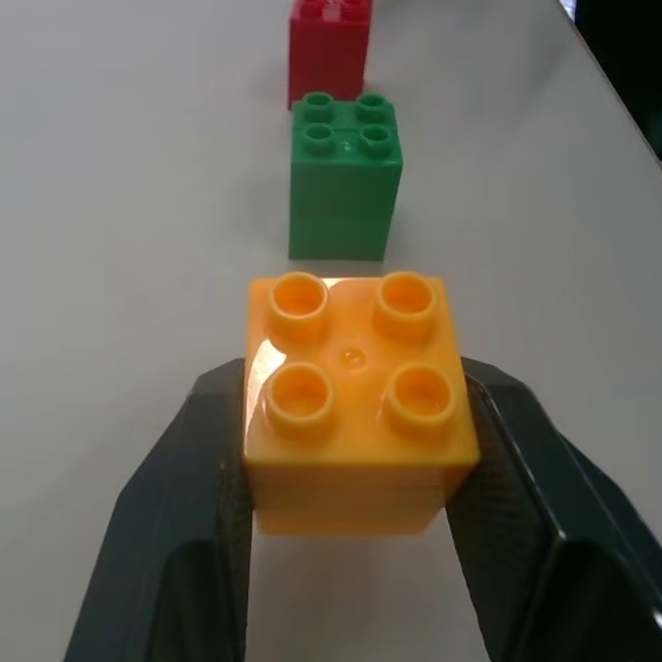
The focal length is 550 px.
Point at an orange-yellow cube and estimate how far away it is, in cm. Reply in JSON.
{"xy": [360, 435], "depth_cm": 7.3}
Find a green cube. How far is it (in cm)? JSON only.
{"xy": [345, 141], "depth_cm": 15.1}
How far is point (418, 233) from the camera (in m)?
0.17
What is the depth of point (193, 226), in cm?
17.9
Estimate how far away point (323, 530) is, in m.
0.09
